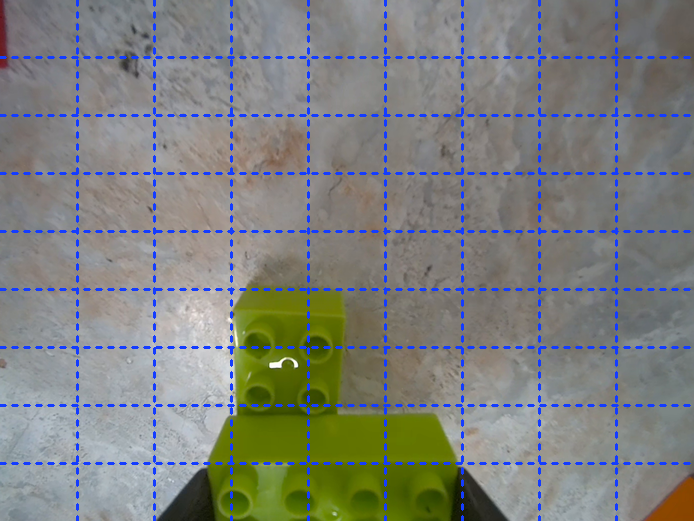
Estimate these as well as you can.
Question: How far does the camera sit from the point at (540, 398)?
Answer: 129 mm or so.

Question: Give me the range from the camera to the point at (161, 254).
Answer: I'd say 107 mm.

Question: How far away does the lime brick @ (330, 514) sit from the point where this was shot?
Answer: Estimated at 84 mm.

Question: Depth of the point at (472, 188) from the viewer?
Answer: It's 109 mm away.

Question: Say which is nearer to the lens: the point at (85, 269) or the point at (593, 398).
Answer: the point at (85, 269)

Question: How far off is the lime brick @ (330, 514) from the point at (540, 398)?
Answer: Close to 90 mm.

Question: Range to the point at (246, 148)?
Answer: About 102 mm from the camera.

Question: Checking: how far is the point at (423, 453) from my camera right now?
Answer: About 86 mm from the camera.

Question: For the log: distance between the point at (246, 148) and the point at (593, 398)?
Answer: Best guess: 150 mm.

